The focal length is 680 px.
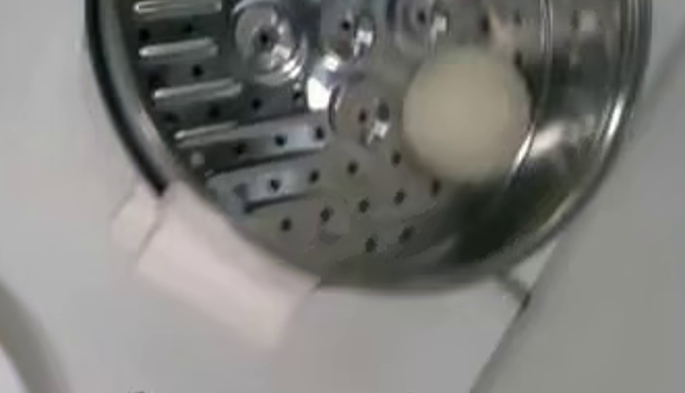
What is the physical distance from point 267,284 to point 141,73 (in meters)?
0.22

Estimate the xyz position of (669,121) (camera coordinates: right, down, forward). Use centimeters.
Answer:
(29.0, -6.6, 66.3)

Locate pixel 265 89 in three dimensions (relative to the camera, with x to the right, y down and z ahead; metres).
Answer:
(-0.045, -0.060, 0.389)

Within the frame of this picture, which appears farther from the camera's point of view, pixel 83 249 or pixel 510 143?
pixel 83 249

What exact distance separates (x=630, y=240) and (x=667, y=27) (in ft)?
0.72

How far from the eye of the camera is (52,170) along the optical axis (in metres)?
0.47

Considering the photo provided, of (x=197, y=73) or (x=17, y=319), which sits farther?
(x=17, y=319)

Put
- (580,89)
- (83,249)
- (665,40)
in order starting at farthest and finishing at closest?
1. (665,40)
2. (83,249)
3. (580,89)

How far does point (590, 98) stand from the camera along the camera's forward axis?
410mm

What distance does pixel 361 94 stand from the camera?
1.356ft

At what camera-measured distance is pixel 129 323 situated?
477 millimetres

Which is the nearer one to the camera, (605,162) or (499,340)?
(605,162)

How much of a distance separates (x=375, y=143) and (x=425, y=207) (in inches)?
2.00

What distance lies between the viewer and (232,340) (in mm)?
510

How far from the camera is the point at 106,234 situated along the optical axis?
47.8 cm

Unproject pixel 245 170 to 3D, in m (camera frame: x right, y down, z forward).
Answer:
(-0.056, -0.014, 0.381)

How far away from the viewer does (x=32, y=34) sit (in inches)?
18.50

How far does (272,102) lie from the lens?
1.279 feet

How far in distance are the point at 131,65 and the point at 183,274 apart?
0.635ft

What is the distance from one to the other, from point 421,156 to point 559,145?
0.256ft

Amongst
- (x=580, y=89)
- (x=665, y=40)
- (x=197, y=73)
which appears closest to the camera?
(x=197, y=73)

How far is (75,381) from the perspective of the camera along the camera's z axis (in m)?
0.46

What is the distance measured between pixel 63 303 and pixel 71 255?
35 millimetres
